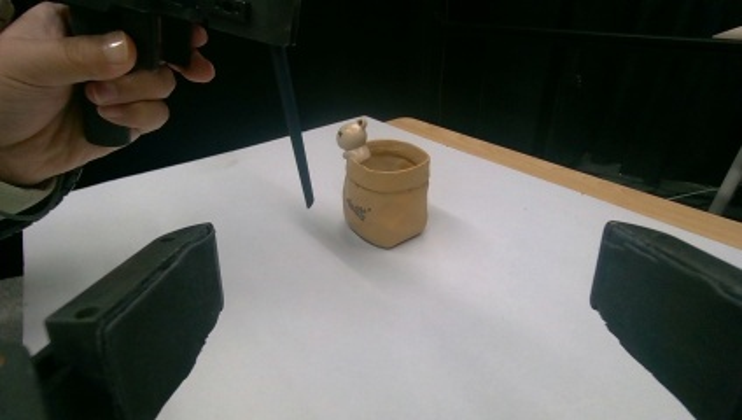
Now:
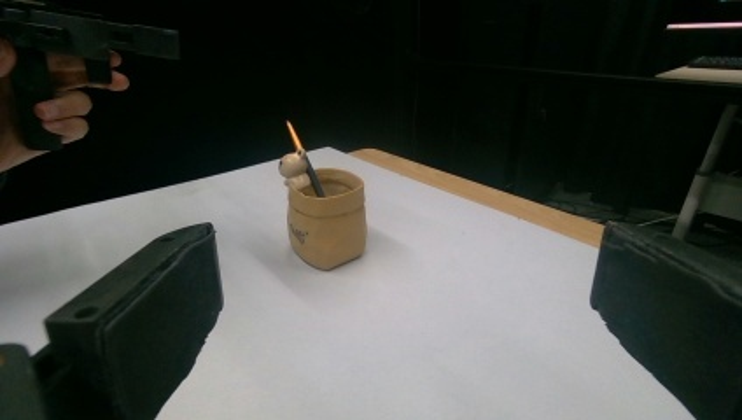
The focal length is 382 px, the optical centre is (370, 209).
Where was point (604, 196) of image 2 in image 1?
[635, 168]
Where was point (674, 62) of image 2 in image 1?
[728, 20]
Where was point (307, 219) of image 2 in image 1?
[369, 194]
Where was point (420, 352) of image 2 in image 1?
[502, 338]
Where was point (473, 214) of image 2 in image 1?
[531, 189]
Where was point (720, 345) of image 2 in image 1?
on the gripper
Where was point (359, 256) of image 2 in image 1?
[419, 233]
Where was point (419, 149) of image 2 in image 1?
[444, 117]
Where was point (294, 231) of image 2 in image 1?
[353, 207]
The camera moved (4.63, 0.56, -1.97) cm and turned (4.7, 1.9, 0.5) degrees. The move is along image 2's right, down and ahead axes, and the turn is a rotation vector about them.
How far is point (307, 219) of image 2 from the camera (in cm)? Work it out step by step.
Match in image 1: (369, 194)
Lens distortion: small
Corrected for the turn = (369, 194) rotated by (-4.7, -1.9, -0.5) degrees = (356, 225)
Shift in x = 356 - 307 = 49 px
Pixels from centre = 356 - 370 = -14 px
Depth = (focal length × move right - pixels from centre × move ahead) / shift = (382 × 4.63 - (-14) × (-1.97)) / 49 = (1768.66 - 27.58) / 49 = 1741.08 / 49 = 35.5 cm
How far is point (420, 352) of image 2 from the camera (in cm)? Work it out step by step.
Match in image 1: (502, 338)
Lens distortion: small
Corrected for the turn = (502, 338) rotated by (-4.7, -1.9, -0.5) degrees = (493, 371)
Shift in x = 493 - 420 = 73 px
Pixels from centre = 493 - 370 = 123 px
Depth = (focal length × move right - pixels from centre × move ahead) / shift = (382 × 4.63 - 123 × (-1.97)) / 73 = (1768.66 - (-242.31)) / 73 = 2010.97 / 73 = 27.5 cm
